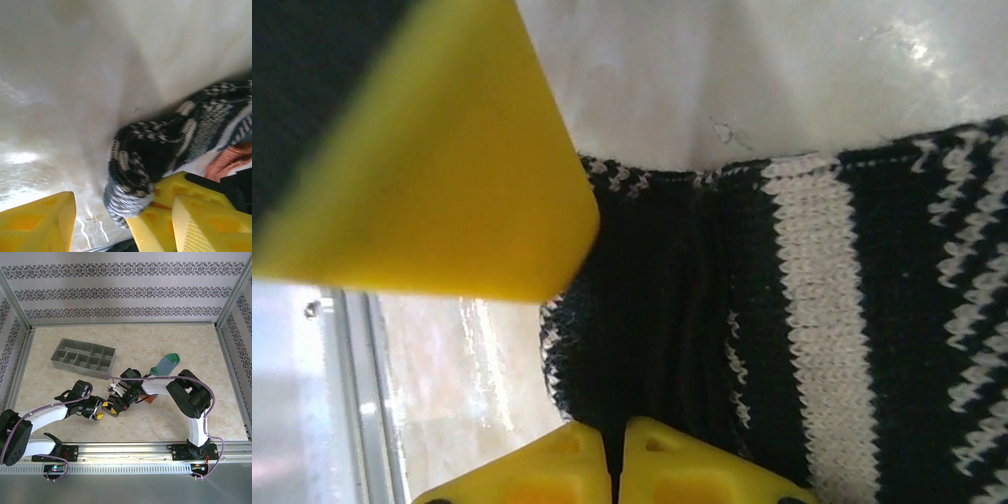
wrist view, fingers at the sock near x=834, y=330, up or down?
Answer: up
For the next grasp on the sock near x=834, y=330, shift left or shift right?
Answer: right
